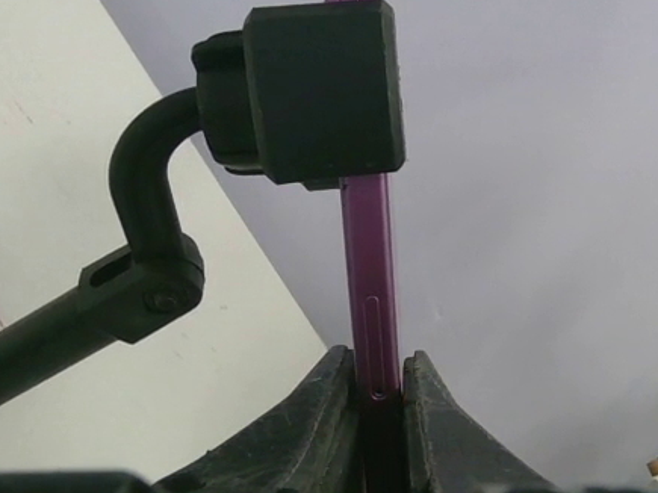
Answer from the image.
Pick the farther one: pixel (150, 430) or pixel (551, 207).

pixel (551, 207)

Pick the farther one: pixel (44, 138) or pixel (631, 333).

pixel (631, 333)

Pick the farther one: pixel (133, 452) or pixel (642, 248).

pixel (642, 248)

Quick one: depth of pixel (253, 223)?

about 63.8 centimeters

